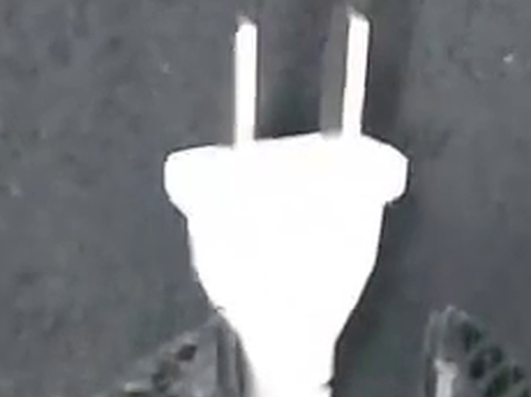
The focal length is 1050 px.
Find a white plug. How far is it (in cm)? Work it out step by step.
Position in the image: (282, 213)
Edge pixels: (194, 269), (379, 221)
Size in the image = sqrt((379 - 194)**2 + (269 - 221)**2) = 191 px
Real size ~ 2.1 cm
Distance from the camera = focal length * real size / size in the image = 1050 * 2.1 / 191 = 11.5 cm
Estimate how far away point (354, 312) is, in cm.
12.3
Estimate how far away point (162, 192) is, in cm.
11.9
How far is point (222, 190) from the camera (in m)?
0.11
